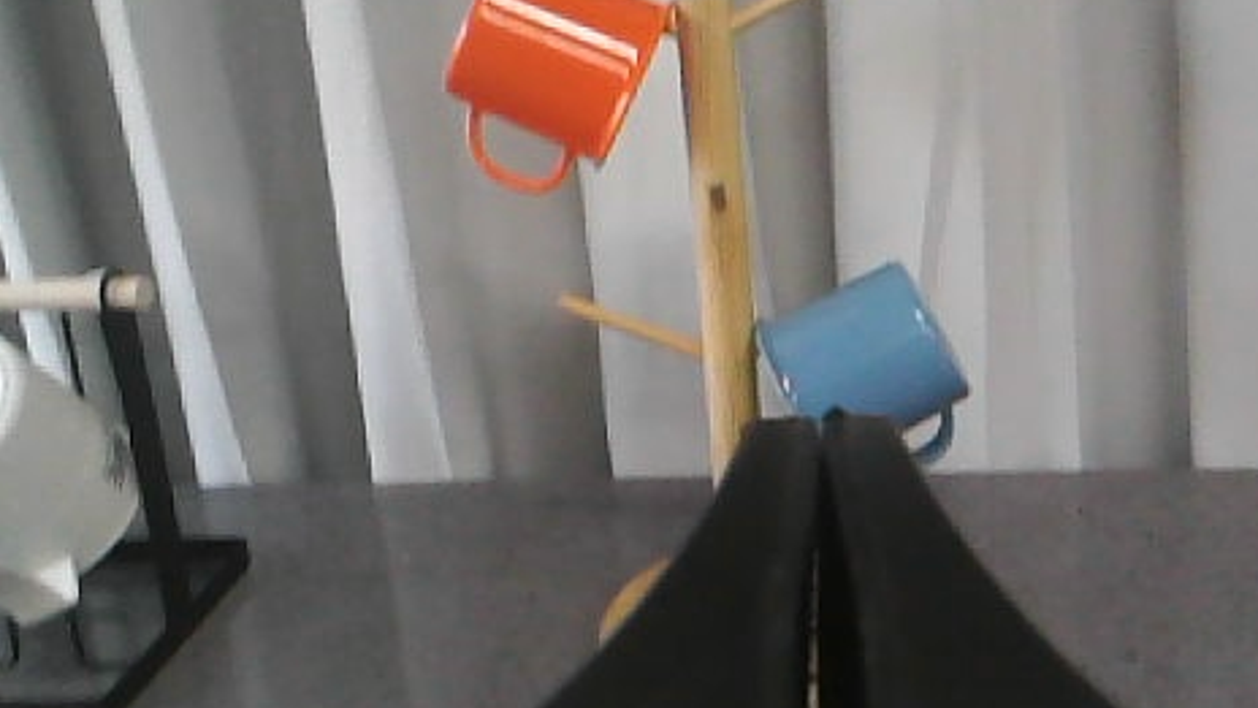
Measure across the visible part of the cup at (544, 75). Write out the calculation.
Actual size ≈ 6.8 cm
Edge pixels: (458, 36), (626, 113)
Size in pixels = √((626 - 458)² + (113 - 36)²) = 185 px
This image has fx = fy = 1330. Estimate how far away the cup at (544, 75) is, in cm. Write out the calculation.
Distance from the camera = focal length · actual size / size in pixels = 1330 · 6.8 / 185 = 48.9 cm
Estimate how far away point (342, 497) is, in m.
0.75
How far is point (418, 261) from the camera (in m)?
0.72
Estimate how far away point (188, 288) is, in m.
0.74
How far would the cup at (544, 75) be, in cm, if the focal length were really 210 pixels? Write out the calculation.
Distance from the camera = focal length · actual size / size in pixels = 210 · 6.8 / 185 = 7.7 cm
